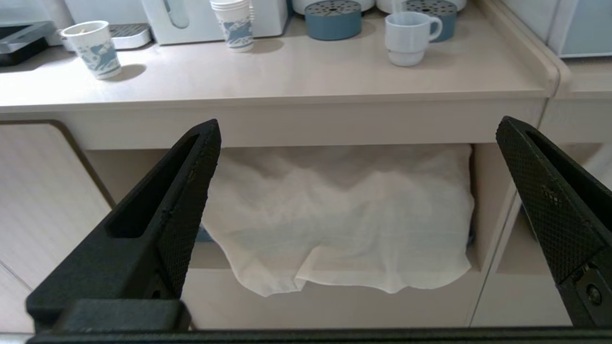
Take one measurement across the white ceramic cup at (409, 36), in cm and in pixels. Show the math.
Real size: about 9.6 cm
Opposite edges: (401, 66), (416, 12)
Apparent size = sqrt((416 - 401)^2 + (66 - 12)^2) = 56 px
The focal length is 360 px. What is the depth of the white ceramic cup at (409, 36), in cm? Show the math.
Depth = focal length * real size / apparent size = 360 * 9.6 / 56 = 61.7 cm
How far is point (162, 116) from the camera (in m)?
0.607
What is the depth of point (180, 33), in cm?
76.5
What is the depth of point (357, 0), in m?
0.811
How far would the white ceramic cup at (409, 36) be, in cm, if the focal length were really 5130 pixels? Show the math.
Depth = focal length * real size / apparent size = 5130 * 9.6 / 56 = 879.4 cm
